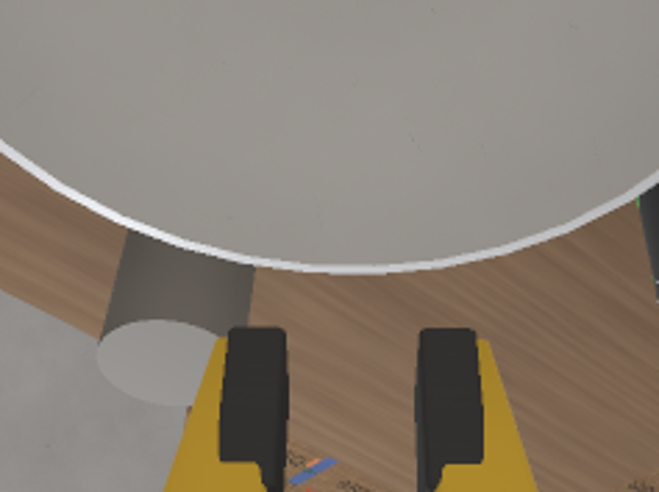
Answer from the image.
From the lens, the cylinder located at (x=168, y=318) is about 308 mm away.
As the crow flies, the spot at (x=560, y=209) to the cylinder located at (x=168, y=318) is 116 mm.
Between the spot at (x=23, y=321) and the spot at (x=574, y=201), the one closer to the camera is the spot at (x=574, y=201).
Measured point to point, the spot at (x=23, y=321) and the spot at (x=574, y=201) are 570 mm apart.
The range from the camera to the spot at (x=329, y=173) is 280 mm.
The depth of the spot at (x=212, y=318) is 314 mm.
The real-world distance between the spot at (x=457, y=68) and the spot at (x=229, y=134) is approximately 60 mm.
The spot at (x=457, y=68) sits 273 mm from the camera.
